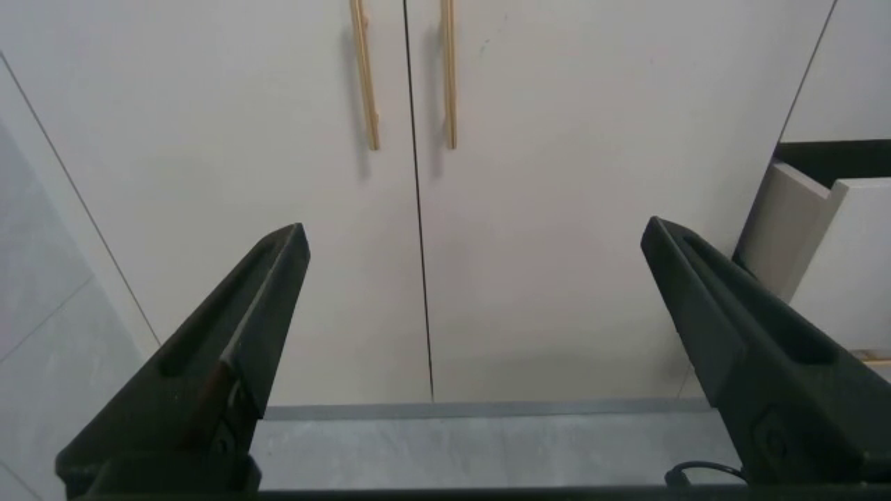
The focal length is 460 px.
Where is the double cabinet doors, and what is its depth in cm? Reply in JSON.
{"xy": [557, 209], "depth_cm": 51.4}
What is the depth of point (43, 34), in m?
0.41
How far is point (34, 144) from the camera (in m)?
0.47
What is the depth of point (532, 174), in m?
0.49
